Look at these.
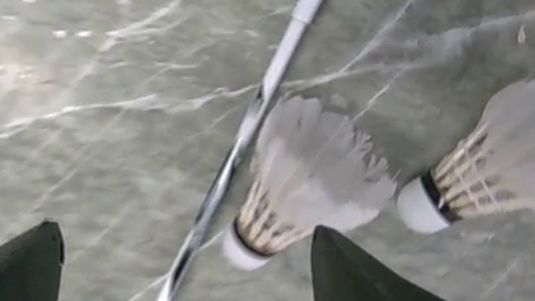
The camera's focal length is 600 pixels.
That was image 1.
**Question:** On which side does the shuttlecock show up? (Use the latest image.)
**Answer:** right

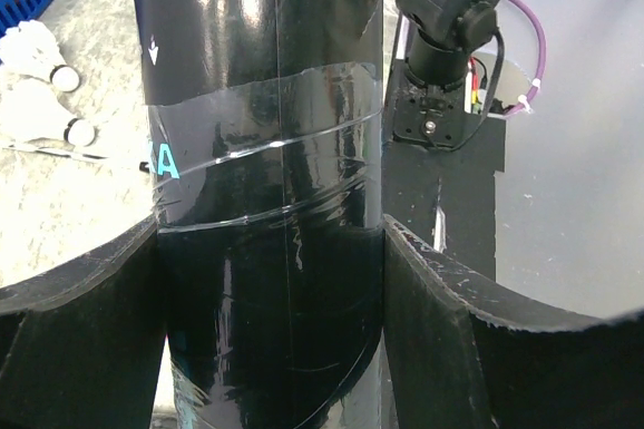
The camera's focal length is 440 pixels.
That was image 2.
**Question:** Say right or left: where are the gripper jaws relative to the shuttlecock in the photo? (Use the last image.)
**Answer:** right

